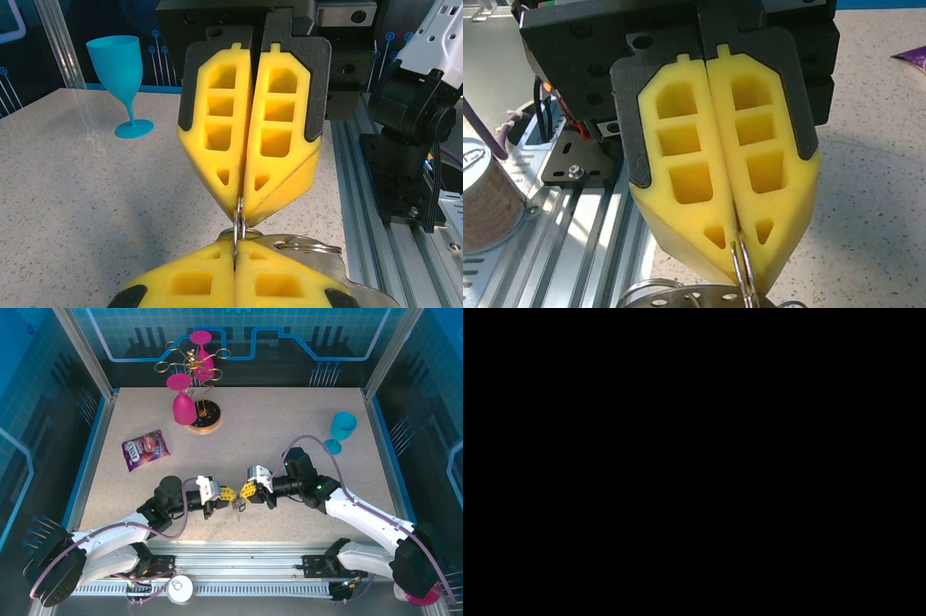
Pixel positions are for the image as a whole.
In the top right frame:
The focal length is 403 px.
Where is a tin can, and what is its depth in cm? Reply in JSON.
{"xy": [466, 193], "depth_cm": 29.0}
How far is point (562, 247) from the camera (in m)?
0.333
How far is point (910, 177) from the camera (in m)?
0.372
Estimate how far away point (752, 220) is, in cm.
10.1
